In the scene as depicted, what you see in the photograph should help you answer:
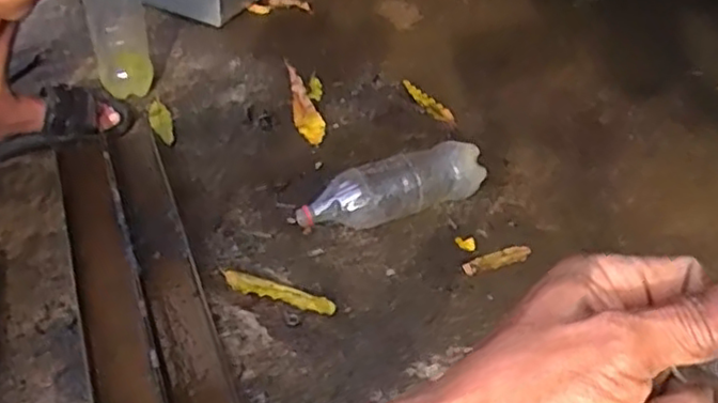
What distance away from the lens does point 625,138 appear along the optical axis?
1.250 m

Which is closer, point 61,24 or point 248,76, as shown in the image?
point 248,76

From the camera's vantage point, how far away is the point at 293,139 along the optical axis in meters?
1.236

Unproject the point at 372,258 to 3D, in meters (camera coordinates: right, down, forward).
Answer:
(0.021, 0.081, 1.039)

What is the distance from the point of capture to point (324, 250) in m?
1.045

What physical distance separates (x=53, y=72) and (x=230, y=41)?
33.3 centimetres

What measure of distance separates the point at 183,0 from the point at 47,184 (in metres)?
0.494

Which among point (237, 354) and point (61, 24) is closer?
point (237, 354)

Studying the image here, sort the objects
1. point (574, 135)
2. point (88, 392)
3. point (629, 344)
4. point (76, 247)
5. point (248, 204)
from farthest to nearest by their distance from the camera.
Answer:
1. point (574, 135)
2. point (248, 204)
3. point (76, 247)
4. point (88, 392)
5. point (629, 344)

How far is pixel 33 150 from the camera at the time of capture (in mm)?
1167

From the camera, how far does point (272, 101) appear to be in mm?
1298

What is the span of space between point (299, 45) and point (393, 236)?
0.552 m

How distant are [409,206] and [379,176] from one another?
67 mm

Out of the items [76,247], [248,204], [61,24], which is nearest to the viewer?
[76,247]

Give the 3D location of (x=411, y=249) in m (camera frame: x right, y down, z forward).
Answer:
(0.080, 0.070, 1.059)

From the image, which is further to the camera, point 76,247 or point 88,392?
point 76,247

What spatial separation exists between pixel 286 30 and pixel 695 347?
1.342 metres

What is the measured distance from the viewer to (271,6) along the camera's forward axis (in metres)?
1.540

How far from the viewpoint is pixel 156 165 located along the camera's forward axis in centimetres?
109.0

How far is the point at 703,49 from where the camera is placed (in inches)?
57.14

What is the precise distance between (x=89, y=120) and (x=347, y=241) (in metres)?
0.473

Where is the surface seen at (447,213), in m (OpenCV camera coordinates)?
(0.138, 0.018, 1.107)

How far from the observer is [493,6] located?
160.2 centimetres
